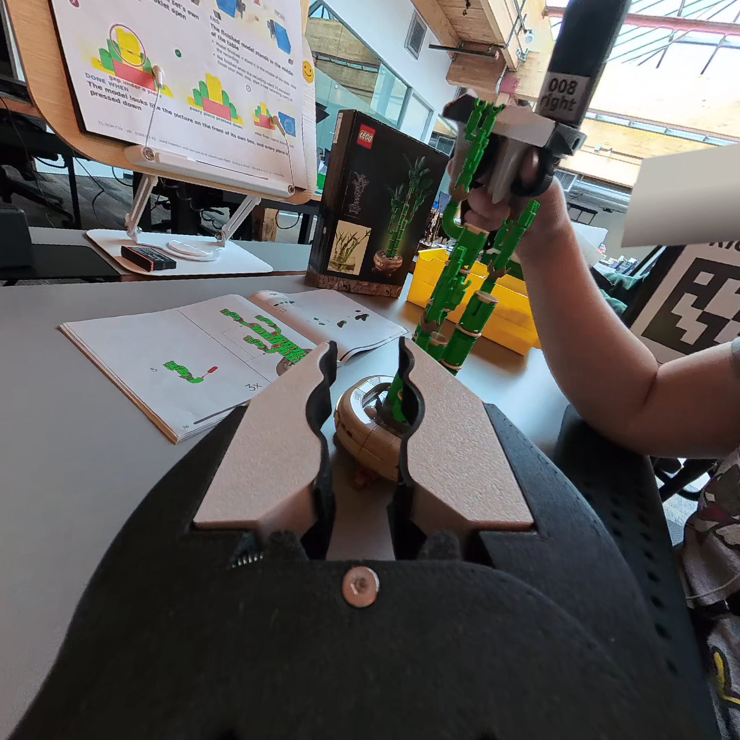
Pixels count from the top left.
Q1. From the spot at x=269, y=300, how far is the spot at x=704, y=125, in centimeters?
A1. 672.8 cm

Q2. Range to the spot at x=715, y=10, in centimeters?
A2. I'd estimate 405.7 cm.

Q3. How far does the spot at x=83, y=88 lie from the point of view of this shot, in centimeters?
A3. Close to 28.6 cm.

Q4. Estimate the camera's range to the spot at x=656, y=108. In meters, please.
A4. That's 4.350 m.

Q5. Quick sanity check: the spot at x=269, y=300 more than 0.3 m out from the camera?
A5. Yes

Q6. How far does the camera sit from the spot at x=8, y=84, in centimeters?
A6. The depth is 103.0 cm.

